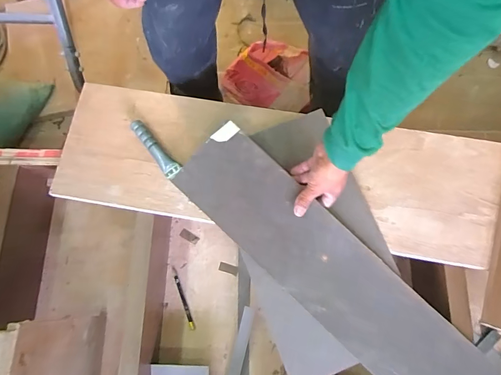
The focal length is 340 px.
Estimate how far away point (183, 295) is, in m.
0.788
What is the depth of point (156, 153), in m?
0.679
